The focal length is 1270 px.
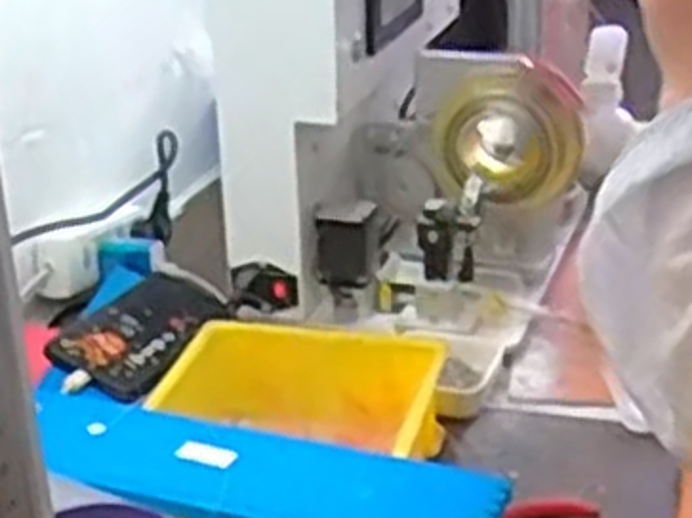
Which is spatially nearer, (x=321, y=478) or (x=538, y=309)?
(x=321, y=478)

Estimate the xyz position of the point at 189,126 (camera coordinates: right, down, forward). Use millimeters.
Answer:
(-158, -134, 1279)

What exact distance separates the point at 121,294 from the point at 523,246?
1.108 ft

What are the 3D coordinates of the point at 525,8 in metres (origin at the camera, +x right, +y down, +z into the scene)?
(0.171, -0.239, 1.205)

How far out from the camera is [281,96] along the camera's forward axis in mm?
943

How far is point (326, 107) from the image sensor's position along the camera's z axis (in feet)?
3.063

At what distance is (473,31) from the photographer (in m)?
1.289

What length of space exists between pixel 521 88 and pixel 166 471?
430 millimetres

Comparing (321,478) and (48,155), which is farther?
(48,155)

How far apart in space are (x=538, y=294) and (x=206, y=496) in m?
0.418

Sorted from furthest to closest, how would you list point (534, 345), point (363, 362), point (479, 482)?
point (534, 345) > point (363, 362) > point (479, 482)

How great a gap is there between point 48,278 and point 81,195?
9.3cm

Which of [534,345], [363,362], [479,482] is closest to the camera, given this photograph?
[479,482]

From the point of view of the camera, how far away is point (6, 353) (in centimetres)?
29.7

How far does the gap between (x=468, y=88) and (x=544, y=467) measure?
1.048ft

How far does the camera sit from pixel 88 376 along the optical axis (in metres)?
0.932

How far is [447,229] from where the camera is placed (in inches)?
36.60

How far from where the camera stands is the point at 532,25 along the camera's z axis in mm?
1205

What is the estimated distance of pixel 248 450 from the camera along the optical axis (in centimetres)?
74.3

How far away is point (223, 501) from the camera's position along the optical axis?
69.3cm

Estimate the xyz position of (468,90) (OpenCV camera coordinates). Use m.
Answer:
(0.098, -0.136, 1.019)

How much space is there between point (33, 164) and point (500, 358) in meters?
0.424
